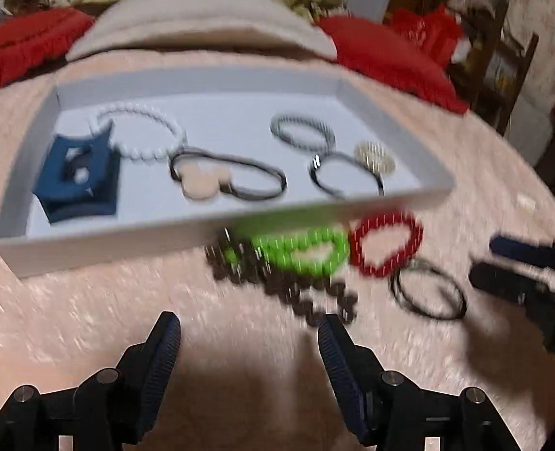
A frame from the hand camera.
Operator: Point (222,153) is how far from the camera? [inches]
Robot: Depth: 8.8in.
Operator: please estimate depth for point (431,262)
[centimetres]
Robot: Its depth is about 20.0cm.
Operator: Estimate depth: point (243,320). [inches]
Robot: Roughly 5.5in.
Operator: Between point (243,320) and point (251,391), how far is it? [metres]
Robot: Roughly 0.035m.
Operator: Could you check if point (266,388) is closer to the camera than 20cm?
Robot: yes
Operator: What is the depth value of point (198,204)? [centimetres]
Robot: 18.3cm or so.
